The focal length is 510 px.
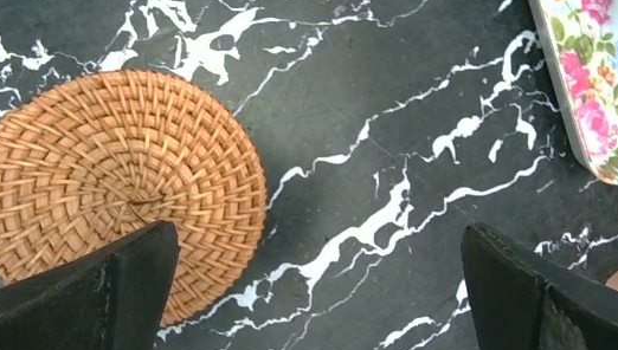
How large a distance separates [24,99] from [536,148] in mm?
222

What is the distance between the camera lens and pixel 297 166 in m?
0.214

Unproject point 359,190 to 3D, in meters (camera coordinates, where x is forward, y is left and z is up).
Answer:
(0.223, -0.022, -0.007)

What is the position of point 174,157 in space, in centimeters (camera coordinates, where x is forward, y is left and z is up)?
(19.5, 5.0, 0.6)

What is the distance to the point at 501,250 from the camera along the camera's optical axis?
11.4 cm

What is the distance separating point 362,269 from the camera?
0.743 feet

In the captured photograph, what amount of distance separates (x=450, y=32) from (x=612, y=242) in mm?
149

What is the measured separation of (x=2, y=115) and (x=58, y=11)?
0.041 m

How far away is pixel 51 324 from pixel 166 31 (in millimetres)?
133

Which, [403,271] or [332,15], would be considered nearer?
[332,15]

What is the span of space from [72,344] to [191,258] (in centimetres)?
10.5

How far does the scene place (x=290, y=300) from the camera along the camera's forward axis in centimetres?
21.9

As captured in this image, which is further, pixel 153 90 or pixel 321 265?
pixel 321 265

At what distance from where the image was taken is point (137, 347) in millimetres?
125

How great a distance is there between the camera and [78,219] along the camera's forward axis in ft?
0.616

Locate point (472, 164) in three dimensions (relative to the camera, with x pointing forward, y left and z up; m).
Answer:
(0.238, -0.078, 0.005)

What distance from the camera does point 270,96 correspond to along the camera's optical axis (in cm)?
20.8

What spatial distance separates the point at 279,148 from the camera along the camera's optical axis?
0.211 metres

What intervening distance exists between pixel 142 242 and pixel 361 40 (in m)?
0.132

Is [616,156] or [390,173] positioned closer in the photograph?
[390,173]

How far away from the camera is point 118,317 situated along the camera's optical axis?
0.113 m

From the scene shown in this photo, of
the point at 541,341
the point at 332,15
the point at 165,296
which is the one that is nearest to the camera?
the point at 541,341

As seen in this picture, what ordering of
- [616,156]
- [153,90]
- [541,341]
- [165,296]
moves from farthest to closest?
[616,156] > [153,90] > [165,296] > [541,341]
